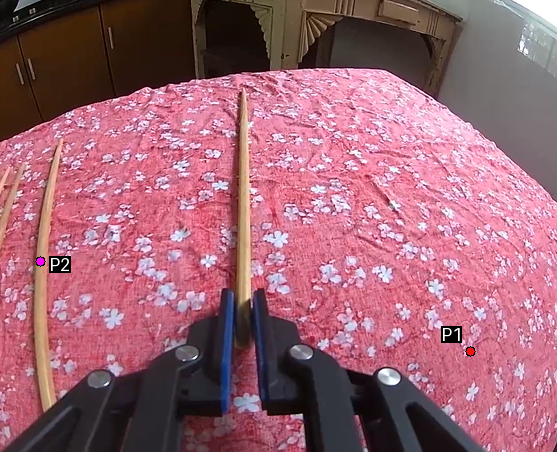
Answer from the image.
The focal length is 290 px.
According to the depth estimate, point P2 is 0.120 metres from the camera.
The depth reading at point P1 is 0.121 metres.
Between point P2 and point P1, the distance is 0.250 metres.
